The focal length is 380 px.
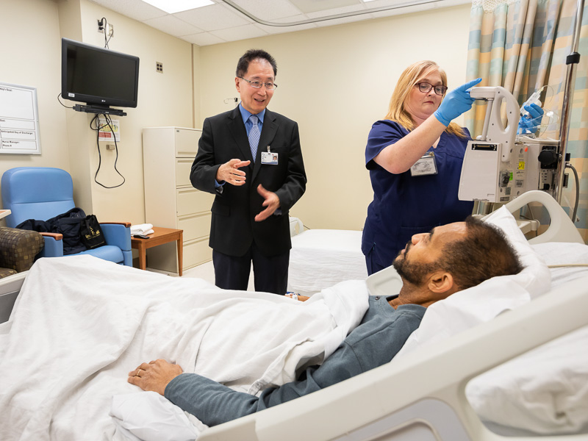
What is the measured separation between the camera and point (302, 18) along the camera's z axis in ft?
13.1

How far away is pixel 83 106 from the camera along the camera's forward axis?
340 cm

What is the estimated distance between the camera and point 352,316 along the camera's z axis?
103cm

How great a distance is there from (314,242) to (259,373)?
7.79ft

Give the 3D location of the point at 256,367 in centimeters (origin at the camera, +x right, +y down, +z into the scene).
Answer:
(-10, 40, 102)

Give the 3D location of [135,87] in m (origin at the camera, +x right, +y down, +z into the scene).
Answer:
(-1.58, -1.33, 3.75)

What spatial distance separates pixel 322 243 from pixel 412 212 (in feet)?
5.80

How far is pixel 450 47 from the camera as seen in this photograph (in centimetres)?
370

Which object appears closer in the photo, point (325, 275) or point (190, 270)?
point (325, 275)

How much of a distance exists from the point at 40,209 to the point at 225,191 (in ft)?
7.33

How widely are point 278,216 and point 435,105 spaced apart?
0.97 m

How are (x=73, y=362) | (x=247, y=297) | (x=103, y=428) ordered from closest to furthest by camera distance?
(x=103, y=428), (x=73, y=362), (x=247, y=297)

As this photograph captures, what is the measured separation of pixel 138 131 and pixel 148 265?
152 cm

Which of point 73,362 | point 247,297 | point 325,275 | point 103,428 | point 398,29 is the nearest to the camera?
point 103,428

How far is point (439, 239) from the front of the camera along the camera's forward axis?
1034mm

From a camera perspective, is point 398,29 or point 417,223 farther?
point 398,29

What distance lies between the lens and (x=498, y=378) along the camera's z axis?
538 mm

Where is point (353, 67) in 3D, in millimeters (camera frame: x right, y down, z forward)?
(653, -1684, 4145)

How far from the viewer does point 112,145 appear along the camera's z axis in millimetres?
3830

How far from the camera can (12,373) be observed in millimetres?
1088

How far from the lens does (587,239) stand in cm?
260

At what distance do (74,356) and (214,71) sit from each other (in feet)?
14.5

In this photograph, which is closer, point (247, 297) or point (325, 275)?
point (247, 297)
